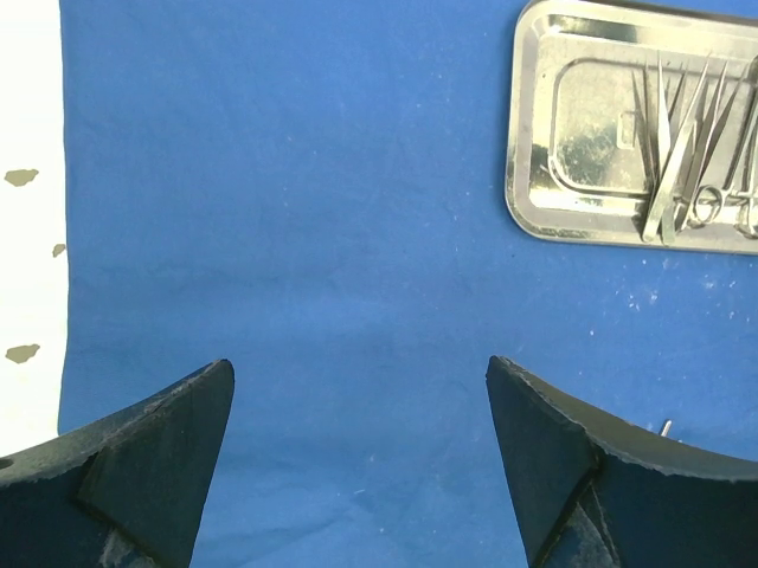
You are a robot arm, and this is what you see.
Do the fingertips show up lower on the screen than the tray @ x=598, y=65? yes
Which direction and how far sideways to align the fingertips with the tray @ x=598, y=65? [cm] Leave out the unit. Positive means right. 15.8
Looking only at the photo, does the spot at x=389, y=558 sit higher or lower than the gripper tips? lower
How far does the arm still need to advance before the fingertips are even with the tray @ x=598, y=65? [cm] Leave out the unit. 24.6
